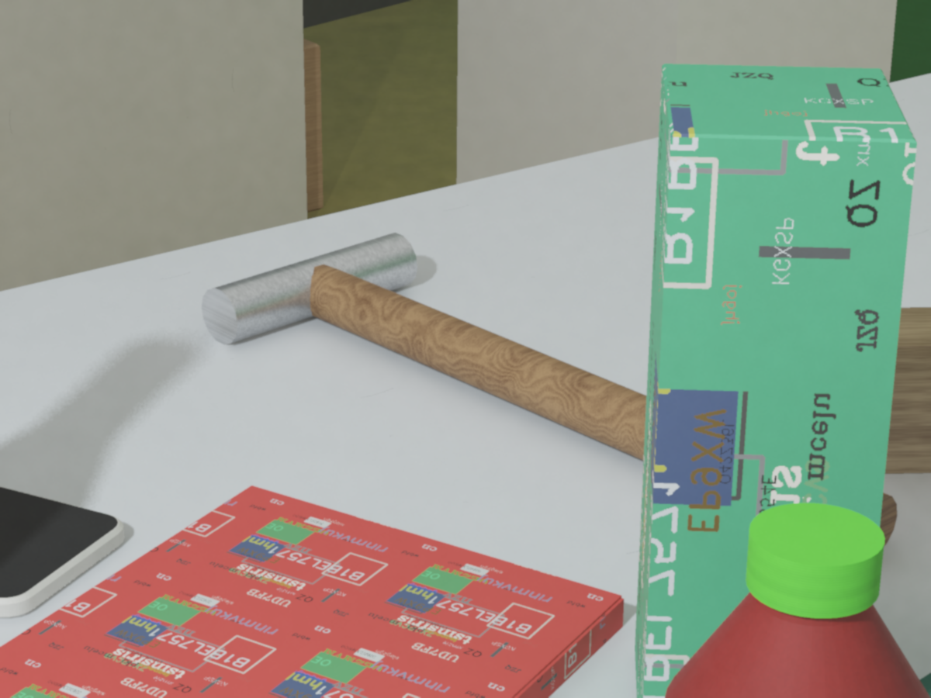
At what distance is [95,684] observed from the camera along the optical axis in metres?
0.676

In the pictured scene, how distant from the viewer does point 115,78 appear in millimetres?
2608

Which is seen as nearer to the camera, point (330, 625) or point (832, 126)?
point (832, 126)

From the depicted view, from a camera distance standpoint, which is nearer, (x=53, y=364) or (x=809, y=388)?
(x=809, y=388)

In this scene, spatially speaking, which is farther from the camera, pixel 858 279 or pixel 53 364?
pixel 53 364

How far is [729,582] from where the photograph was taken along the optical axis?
2.048ft

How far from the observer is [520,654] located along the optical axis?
0.695 meters

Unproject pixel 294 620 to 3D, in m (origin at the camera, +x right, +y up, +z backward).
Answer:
(-0.058, -0.092, -0.715)

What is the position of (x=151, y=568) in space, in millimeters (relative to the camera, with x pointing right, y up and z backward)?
(-111, -78, -746)

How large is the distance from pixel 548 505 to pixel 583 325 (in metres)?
0.185

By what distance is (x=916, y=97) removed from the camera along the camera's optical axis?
134.6cm

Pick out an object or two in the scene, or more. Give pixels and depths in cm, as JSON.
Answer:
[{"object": "box", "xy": [763, 326], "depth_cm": 59.2}]

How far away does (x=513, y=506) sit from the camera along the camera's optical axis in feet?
2.691

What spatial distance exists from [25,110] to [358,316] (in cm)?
168.5

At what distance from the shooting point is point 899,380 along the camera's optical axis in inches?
32.76

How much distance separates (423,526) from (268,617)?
104 mm

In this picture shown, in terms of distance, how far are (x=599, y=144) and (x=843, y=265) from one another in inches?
53.08

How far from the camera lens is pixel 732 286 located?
1.927 feet
